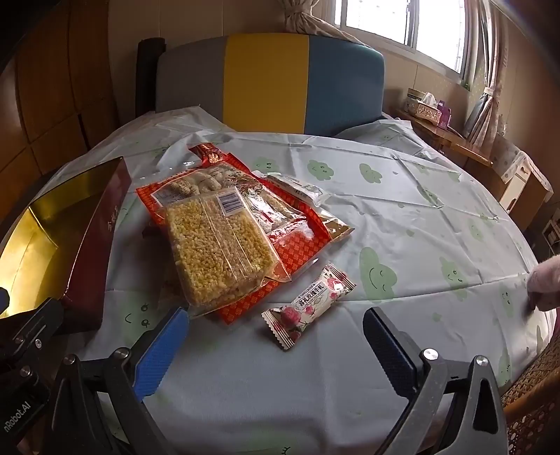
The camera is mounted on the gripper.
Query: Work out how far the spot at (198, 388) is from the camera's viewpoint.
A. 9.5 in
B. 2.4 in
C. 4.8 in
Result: C
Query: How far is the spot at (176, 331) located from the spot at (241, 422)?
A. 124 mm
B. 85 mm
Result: B
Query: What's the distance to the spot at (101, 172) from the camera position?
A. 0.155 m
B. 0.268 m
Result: B
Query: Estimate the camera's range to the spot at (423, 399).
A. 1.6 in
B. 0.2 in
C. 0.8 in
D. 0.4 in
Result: A
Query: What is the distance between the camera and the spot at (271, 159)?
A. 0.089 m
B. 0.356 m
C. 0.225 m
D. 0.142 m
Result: B
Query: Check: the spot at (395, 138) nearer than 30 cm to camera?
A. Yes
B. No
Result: B
